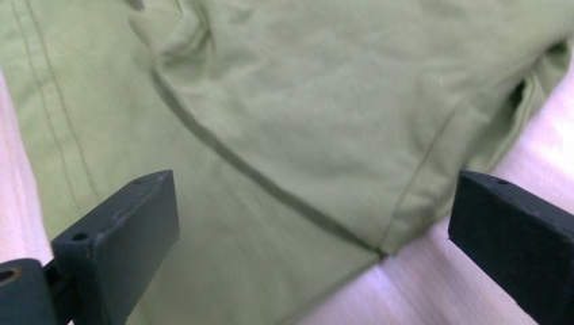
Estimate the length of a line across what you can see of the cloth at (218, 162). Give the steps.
True size: about 19.0 cm
Edges: (33, 162), (493, 162)
Size in pixels = 493 - 33 = 460 px
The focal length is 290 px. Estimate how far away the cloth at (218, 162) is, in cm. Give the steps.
Depth = focal length * true size / size in pixels = 290 * 19.0 / 460 = 12.0 cm
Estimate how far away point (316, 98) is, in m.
0.135
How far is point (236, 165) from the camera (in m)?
0.120
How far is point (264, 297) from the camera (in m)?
0.099
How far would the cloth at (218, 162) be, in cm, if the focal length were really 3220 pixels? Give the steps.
Depth = focal length * true size / size in pixels = 3220 * 19.0 / 460 = 133.0 cm
